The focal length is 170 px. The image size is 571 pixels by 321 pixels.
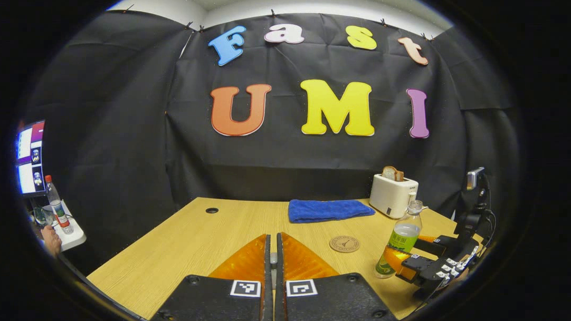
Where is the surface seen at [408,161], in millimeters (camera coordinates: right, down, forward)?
(612, 0, 677)

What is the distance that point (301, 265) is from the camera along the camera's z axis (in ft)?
0.29

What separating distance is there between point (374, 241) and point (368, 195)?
35.9 centimetres

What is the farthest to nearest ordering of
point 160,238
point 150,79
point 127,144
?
point 150,79 > point 127,144 > point 160,238

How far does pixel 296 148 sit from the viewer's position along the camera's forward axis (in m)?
0.73

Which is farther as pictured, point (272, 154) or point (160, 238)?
point (272, 154)

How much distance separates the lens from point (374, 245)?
0.38 metres

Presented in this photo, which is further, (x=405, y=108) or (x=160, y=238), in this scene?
(x=405, y=108)

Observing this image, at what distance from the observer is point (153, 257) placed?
0.25 m

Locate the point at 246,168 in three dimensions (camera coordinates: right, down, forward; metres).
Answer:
(-0.174, 0.040, 0.744)

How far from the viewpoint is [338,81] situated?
69.6cm

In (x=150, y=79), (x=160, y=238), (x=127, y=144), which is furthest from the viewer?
(x=150, y=79)

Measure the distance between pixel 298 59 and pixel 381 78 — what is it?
435 millimetres

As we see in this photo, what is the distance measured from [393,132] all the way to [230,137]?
30.45 inches

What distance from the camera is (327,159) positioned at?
716mm

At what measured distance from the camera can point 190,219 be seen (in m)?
0.50

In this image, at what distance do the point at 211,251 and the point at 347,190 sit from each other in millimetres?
619

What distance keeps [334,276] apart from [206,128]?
33.28 inches

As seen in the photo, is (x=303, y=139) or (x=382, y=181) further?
(x=303, y=139)

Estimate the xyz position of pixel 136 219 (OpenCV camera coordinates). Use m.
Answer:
(-0.708, 0.320, 0.524)

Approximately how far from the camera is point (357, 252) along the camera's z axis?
35.7cm

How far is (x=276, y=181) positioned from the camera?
74.1 centimetres

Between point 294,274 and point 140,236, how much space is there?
0.91m
